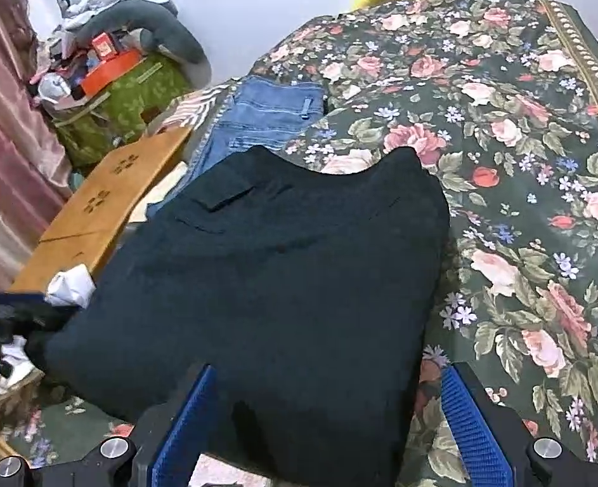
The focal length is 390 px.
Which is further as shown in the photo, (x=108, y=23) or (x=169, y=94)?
(x=169, y=94)

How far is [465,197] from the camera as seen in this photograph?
344 millimetres

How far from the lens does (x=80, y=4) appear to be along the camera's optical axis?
142.1 centimetres

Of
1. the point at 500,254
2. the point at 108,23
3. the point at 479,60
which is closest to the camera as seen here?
the point at 500,254

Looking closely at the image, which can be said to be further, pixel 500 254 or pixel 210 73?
pixel 210 73

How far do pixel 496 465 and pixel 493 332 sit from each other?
15.2 centimetres

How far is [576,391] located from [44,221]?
6.355 feet

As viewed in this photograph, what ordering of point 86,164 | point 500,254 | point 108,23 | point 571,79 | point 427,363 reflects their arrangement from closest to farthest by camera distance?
point 427,363 < point 500,254 < point 571,79 < point 108,23 < point 86,164

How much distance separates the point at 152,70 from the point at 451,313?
1.775 meters

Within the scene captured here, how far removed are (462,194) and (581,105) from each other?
0.776 feet

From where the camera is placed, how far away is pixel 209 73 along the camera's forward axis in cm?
178.3

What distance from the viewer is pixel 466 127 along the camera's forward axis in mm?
384

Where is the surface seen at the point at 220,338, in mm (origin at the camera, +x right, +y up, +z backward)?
(-33, -38, -156)

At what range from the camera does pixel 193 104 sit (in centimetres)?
112.1

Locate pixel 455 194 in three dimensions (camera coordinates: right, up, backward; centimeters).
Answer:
(14.6, 4.8, -34.8)

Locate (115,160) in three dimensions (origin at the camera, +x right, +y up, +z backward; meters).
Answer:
(-0.501, 0.232, -0.974)

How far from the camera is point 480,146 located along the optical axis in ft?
1.223

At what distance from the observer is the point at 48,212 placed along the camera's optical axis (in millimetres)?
1573

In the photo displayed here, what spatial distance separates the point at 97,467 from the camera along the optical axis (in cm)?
6.3

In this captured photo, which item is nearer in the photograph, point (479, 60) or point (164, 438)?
point (164, 438)

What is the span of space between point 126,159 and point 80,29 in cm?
112.4

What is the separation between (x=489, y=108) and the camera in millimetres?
392

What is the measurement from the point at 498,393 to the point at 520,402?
13 mm
